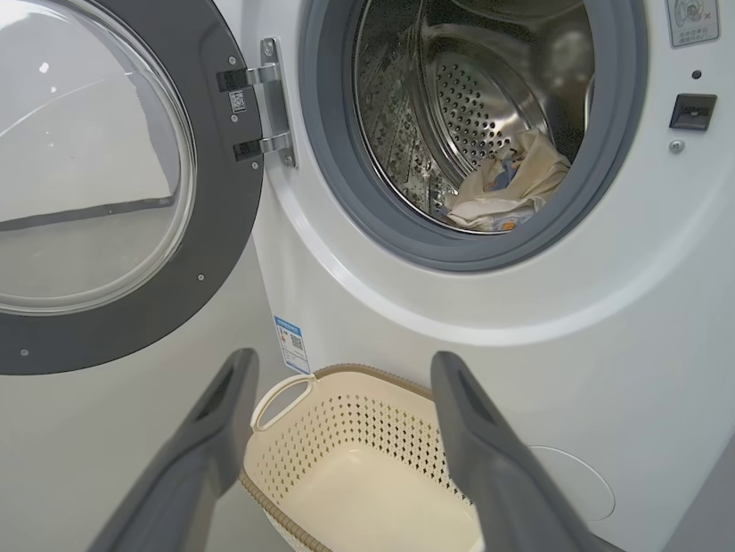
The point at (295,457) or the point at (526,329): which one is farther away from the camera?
point at (295,457)
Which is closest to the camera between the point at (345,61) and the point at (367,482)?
point at (345,61)
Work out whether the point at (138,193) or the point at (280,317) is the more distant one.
point at (280,317)
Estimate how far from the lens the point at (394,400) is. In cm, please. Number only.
55.7
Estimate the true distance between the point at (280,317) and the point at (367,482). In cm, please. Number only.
27.7
